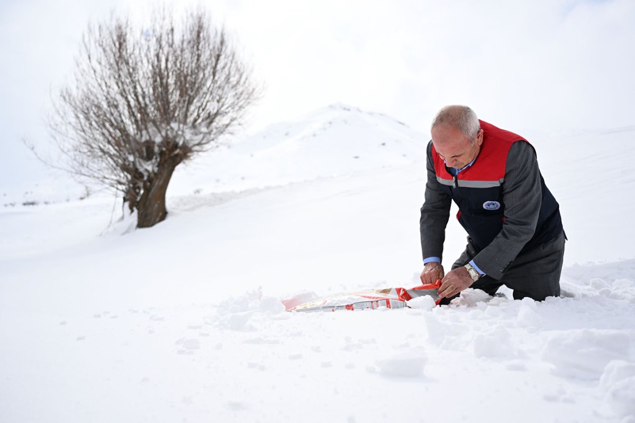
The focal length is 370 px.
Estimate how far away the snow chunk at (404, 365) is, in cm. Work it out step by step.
Endpoints: (375, 364), (427, 362)
Real size ≈ 16.3 cm
Size in the image = √((427 - 375)² + (364 - 362)²) = 52 px
Depth = focal length · real size / size in the image = 370 · 16.3 / 52 = 116.0 cm
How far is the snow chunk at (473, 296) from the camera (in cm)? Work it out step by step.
Endpoints: (452, 299), (492, 299)
Real size ≈ 23.5 cm
Size in the image = 492 - 452 = 40 px
Depth = focal length · real size / size in the image = 370 · 23.5 / 40 = 217.4 cm
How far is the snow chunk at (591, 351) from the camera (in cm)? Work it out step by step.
Endpoints: (541, 354), (628, 354)
Real size ≈ 27.3 cm
Size in the image = 628 - 541 = 87 px
Depth = focal length · real size / size in the image = 370 · 27.3 / 87 = 116.1 cm
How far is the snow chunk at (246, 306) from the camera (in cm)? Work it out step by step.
Endpoints: (217, 322), (280, 299)
Real size ≈ 35.8 cm
Size in the image = √((280 - 217)² + (322 - 299)²) = 67 px
Depth = focal length · real size / size in the image = 370 · 35.8 / 67 = 197.7 cm
